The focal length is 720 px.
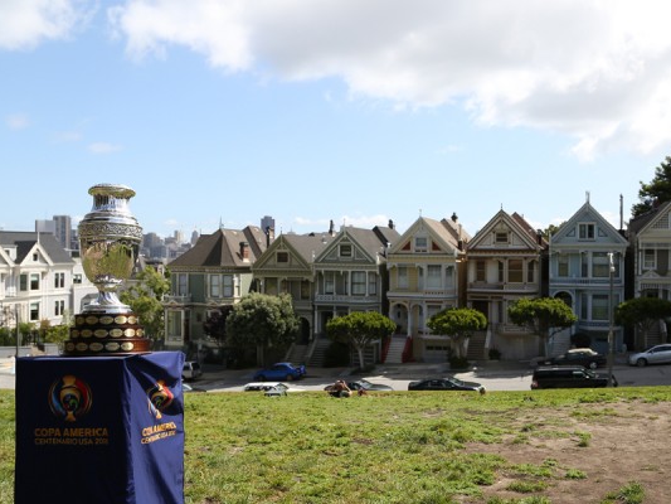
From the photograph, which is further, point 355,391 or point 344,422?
point 355,391

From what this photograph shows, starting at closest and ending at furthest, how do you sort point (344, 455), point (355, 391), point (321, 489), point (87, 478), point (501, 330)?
point (87, 478) → point (321, 489) → point (344, 455) → point (355, 391) → point (501, 330)

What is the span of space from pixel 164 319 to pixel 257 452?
4236cm

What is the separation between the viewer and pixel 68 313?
62.9 meters

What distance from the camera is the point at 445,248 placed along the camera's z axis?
4936 centimetres

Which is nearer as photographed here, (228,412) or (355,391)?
(228,412)

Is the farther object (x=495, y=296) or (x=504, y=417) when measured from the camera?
(x=495, y=296)

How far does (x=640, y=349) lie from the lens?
4484 cm

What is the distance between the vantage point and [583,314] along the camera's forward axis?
47081 millimetres

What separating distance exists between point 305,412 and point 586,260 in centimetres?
3195

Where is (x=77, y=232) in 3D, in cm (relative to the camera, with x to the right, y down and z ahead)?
(-320, -24, 918)

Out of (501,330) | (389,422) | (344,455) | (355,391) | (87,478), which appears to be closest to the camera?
(87,478)

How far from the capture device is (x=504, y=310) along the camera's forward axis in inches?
1901

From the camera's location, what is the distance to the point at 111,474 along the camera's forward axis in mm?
7901

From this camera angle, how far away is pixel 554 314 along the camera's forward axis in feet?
139

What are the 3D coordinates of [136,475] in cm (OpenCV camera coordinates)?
(-215, 242, 796)

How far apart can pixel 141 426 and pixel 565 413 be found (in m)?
13.9

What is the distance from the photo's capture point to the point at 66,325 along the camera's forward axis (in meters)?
58.1

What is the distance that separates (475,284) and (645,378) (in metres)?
15.9

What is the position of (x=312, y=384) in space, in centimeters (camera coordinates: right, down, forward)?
(-125, 748, 4080)

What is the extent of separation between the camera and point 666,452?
13974mm

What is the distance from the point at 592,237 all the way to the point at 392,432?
34.8 m

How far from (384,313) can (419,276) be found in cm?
417
